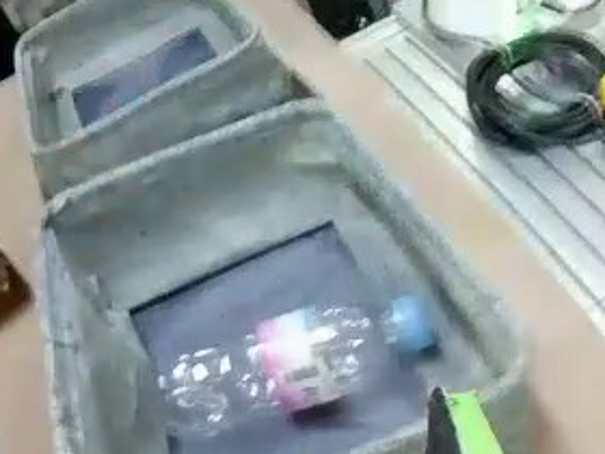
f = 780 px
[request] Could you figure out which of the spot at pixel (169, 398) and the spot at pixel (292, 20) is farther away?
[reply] The spot at pixel (292, 20)
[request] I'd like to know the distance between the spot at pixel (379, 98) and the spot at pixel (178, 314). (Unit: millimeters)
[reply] 254 mm
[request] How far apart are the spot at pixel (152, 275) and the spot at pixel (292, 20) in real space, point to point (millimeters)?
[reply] 368 mm
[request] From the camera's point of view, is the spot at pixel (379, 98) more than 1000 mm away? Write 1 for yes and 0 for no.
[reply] 0
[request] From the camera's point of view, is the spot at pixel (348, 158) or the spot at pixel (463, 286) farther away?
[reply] The spot at pixel (348, 158)
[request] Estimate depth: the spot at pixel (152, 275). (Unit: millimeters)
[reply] 555 mm
